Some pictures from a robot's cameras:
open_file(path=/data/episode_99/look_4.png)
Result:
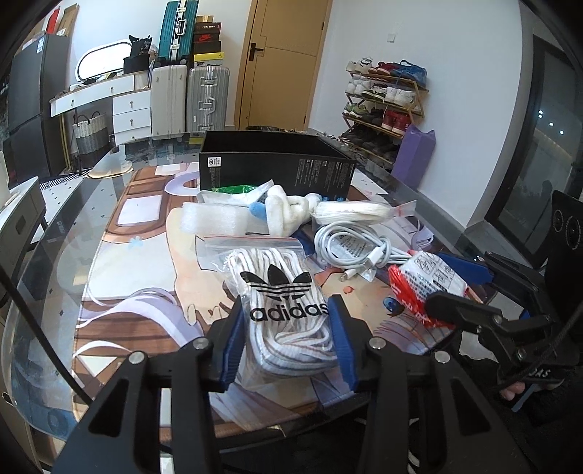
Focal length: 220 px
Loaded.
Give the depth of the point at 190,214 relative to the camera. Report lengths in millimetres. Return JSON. {"value_mm": 160}
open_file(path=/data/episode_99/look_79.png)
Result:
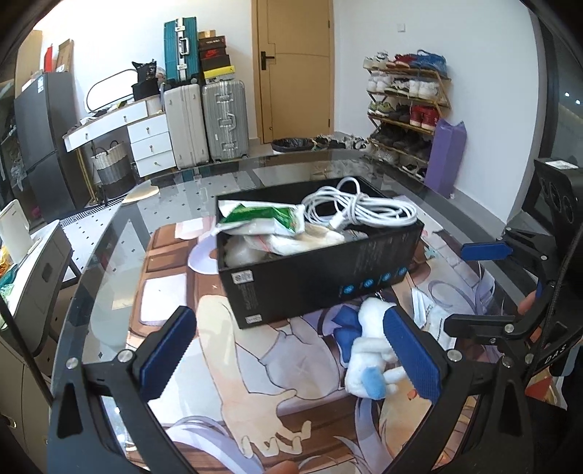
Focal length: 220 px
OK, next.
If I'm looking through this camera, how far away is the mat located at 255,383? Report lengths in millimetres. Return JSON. {"value_mm": 145}
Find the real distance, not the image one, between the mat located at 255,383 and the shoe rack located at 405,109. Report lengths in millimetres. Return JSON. {"value_mm": 1813}
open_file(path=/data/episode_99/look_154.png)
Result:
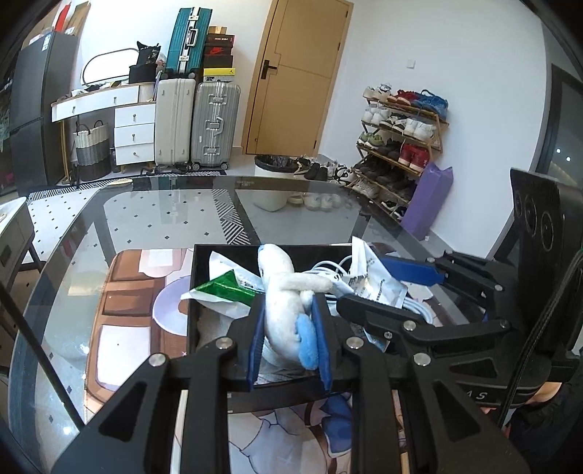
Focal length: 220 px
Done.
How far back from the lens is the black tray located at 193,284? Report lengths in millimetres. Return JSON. {"value_mm": 138}
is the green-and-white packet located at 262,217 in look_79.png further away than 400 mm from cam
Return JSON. {"value": false}
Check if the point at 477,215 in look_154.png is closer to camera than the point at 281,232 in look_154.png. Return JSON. {"value": false}
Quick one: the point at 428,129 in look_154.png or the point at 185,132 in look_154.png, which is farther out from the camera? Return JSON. {"value": "point at 185,132 in look_154.png"}
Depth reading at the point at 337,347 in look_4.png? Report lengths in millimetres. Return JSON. {"value_mm": 90}
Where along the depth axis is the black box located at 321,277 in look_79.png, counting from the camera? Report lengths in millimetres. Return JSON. {"value_mm": 169}
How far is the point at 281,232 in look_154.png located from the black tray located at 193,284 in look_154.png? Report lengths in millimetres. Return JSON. {"value_mm": 231}
